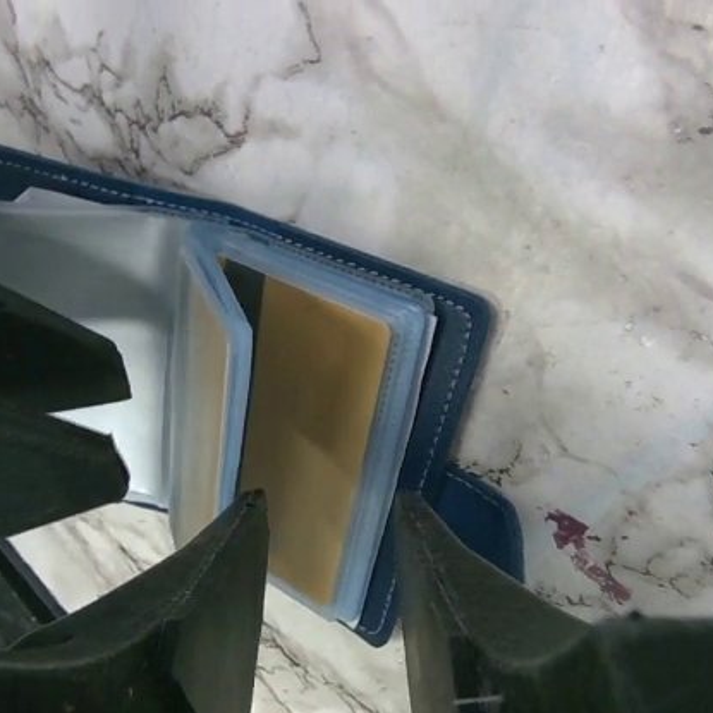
Input: Getting the card holder located at (447, 368) to the red stain located at (569, 533) means moving it which way on screen, right or left?
Output: right
Input: fingertips short of the card holder located at (447, 368) after moving the gripper 10mm forward?
Output: Yes.
Input: To get the red stain located at (569, 533) onto the card holder located at (447, 368), is the required image direction down or up?
Output: up
